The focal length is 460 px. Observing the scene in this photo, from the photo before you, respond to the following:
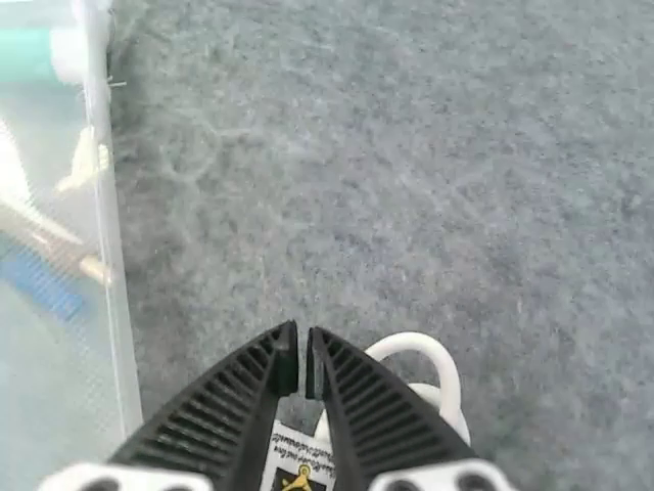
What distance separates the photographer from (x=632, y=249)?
0.195 metres

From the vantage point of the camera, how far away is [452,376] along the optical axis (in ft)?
0.481

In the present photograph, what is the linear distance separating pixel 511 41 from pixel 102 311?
219 millimetres

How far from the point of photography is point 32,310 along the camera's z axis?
0.145 meters

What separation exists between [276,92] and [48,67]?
0.087 m

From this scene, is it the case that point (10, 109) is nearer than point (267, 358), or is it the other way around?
point (267, 358)

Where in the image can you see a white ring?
(424, 358)

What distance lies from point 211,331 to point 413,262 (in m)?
0.077

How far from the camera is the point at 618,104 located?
227 mm

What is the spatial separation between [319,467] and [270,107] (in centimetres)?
13.4

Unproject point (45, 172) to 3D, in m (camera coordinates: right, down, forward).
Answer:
(-0.101, -0.026, 0.161)

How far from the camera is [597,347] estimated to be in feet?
0.569

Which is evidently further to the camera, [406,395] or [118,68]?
[118,68]

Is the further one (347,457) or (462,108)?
(462,108)

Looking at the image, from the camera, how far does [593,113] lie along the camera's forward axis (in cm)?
22.2

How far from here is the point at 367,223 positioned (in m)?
0.176

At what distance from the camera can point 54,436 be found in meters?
0.135

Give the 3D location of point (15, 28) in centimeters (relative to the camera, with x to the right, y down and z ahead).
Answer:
(-12.8, -8.7, 18.2)
